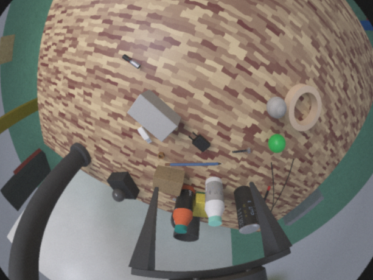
Farther one, the nut seen at <160, 156> or the ball seen at <276, 107>?
The nut
Farther one, pixel <196, 105> or the pen seen at <192, 164>?
The pen seen at <192, 164>
Farther one, the block seen at <154, 115> or the bottle seen at <214, 201>?
The bottle
Farther one, the USB stick seen at <144, 135> or pixel <256, 57>?
The USB stick seen at <144, 135>
What is the distance between the camera and pixel <144, 146>?
Approx. 0.329 m
